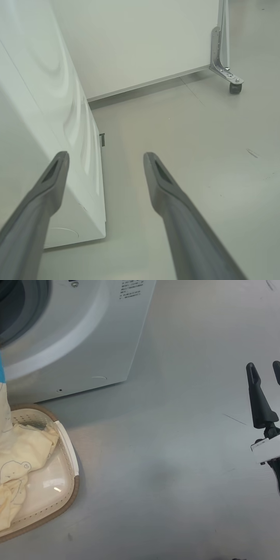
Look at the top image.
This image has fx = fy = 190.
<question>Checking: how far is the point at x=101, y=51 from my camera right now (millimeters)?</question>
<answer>714 mm</answer>
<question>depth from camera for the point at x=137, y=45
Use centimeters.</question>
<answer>74.3 cm</answer>
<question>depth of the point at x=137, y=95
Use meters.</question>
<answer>0.945 m</answer>
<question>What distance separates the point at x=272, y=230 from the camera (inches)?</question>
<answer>17.5 in</answer>
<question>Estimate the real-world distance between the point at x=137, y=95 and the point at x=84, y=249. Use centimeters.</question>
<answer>70.2 cm</answer>
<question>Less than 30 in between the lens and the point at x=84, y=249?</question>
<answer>Yes</answer>
